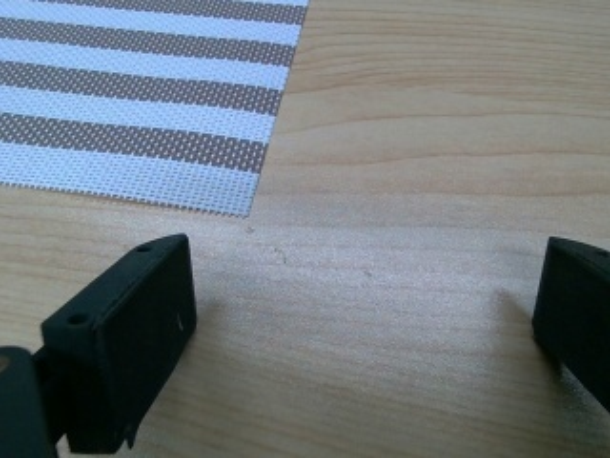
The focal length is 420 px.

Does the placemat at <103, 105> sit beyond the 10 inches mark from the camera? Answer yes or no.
No

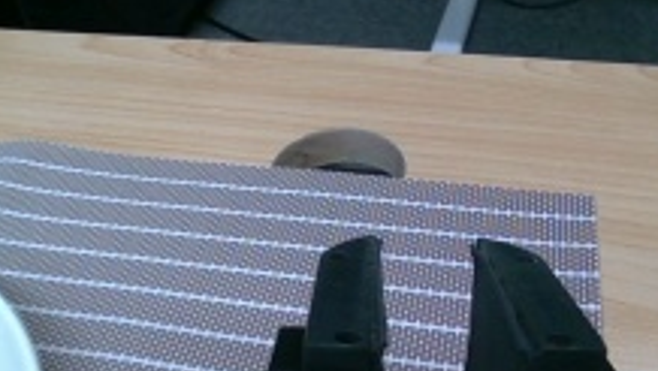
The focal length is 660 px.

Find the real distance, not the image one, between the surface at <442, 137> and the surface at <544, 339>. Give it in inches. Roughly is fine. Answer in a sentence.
I get 7 inches.

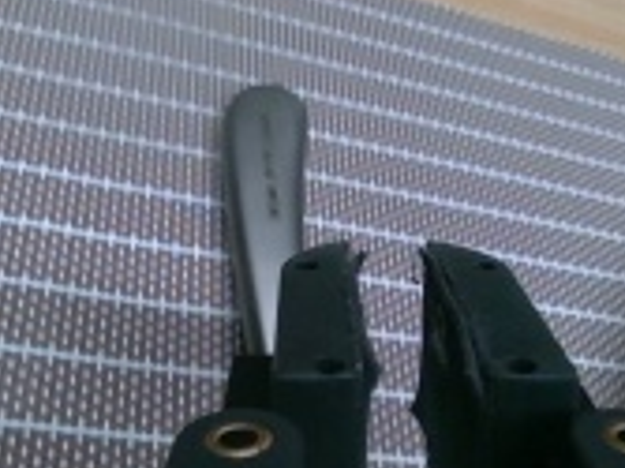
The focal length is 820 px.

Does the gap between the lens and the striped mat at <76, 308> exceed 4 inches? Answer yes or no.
Yes

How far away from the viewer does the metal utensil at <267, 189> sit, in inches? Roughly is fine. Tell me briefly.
Depth: 6 inches.

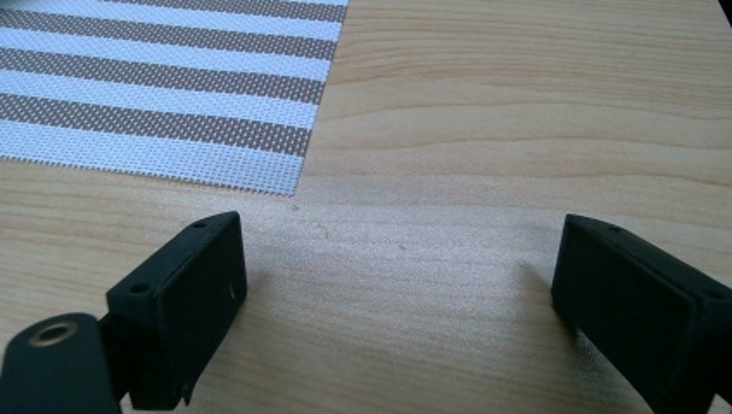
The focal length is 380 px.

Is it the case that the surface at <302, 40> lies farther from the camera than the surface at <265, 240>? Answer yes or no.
Yes

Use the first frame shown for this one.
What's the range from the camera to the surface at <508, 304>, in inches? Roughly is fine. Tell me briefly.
Maybe 4 inches.

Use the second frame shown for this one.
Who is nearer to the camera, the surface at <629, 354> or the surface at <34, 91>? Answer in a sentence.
That would be the surface at <629, 354>.

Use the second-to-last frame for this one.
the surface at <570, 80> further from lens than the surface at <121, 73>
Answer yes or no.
Yes

